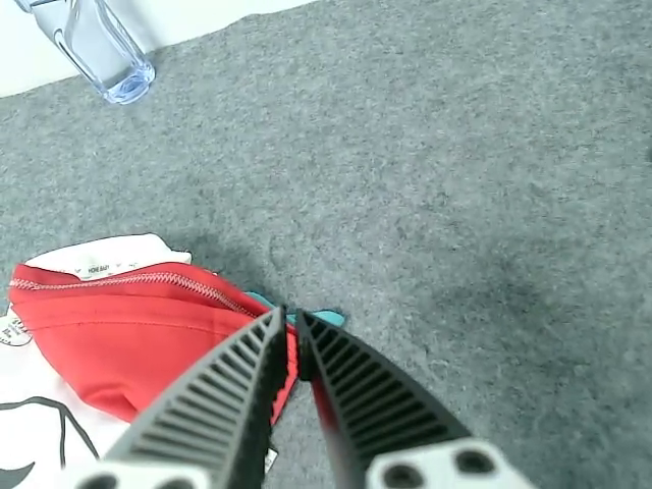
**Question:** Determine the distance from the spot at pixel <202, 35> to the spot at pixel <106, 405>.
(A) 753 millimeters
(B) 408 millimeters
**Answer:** (B) 408 millimeters

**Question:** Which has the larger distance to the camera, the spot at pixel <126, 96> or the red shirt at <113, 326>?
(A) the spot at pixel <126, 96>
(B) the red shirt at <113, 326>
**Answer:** (A) the spot at pixel <126, 96>

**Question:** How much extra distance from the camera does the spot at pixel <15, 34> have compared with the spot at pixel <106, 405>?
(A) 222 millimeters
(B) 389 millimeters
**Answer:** (A) 222 millimeters

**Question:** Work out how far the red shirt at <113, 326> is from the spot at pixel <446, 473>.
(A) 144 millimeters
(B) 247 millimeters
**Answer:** (B) 247 millimeters

